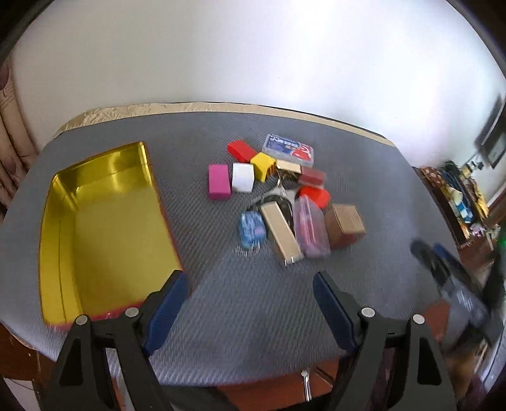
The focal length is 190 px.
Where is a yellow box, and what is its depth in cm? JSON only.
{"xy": [263, 164], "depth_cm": 29.0}
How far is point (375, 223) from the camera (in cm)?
31.0
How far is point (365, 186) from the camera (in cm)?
36.5
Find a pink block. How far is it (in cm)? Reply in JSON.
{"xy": [219, 181], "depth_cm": 27.6}
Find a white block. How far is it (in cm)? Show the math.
Position in the image: (243, 177)
Edges: (242, 192), (243, 163)
Span in the image = sqrt((243 - 242)^2 + (192 - 163)^2) = 29 px
True span: about 4.4 cm
Distance = focal length * true span / span in the image = 190 * 4.4 / 29 = 28.8 cm
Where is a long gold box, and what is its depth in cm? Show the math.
Position in the image: (281, 234)
Edges: (272, 236), (290, 228)
Span in the image = sqrt((290 - 272)^2 + (236 - 228)^2) = 20 px
True span: about 2.5 cm
Distance = focal length * true span / span in the image = 190 * 2.5 / 20 = 23.8 cm
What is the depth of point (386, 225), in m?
0.314
